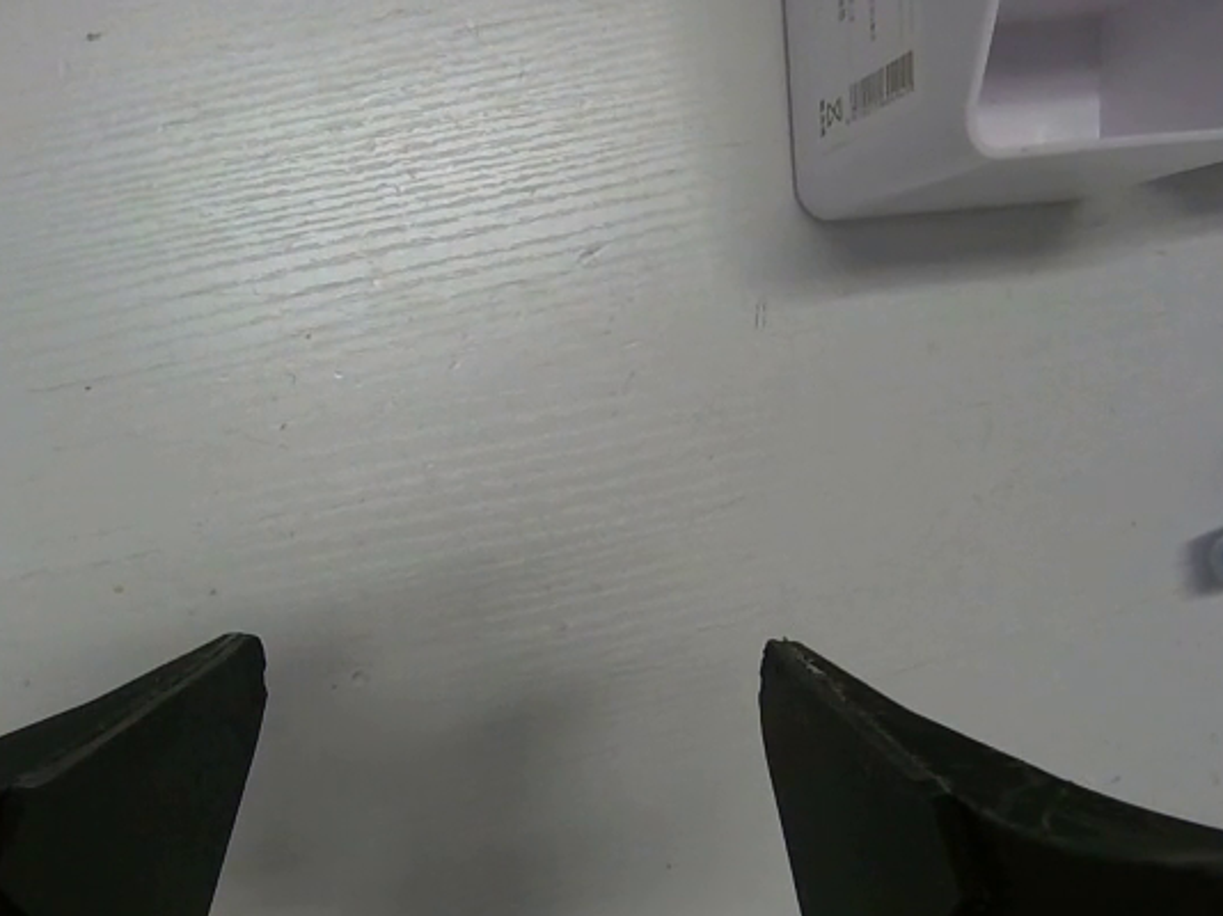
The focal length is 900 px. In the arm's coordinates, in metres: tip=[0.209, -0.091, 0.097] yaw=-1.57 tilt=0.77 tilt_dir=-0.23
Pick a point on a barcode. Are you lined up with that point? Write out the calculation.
Barcode: at (880, 90)
Spot straight below the gripper: (448, 576)
Offset right in the image ≈ 0.087 m
Offset up in the image ≈ 0.109 m
Image right, in the arm's axes = (cos(yaw), sin(yaw)) = (cos(-1.57), sin(-1.57)) = (0.001, -1.000)
Image up, in the arm's axes = (-sin(yaw), cos(yaw)) = (1.000, 0.001)
Move = offset right × image right + offset up × image up = 0.087 × (0.001, -1.000) + 0.109 × (1.000, 0.001) = (0.109, -0.087) m
Target = tip + move = (0.209, -0.091) + (0.109, -0.087) = (0.318, -0.178) m
Distance to move = √(0.109² + (-0.087)²) = 0.139 m
Lined up (within 0.02 m)? 0.139 ≥ 0.02, so no
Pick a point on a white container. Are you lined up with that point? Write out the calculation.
White container: at (930, 104)
Spot straight below the gripper: (448, 576)
Offset right in the image ≈ 0.086 m
Offset up in the image ≈ 0.100 m
Image right, in the arm's axes = (cos(yaw), sin(yaw)) = (cos(-1.57), sin(-1.57)) = (0.001, -1.000)
Image up, in the arm's axes = (-sin(yaw), cos(yaw)) = (1.000, 0.001)
Move = offset right × image right + offset up × image up = 0.086 × (0.001, -1.000) + 0.100 × (1.000, 0.001) = (0.100, -0.086) m
Target = tip + move = (0.209, -0.091) + (0.100, -0.086) = (0.309, -0.177) m
Distance to move = √(0.100² + (-0.086)²) = 0.132 m
Lined up (within 0.02 m)? 0.132 ≥ 0.02, so no
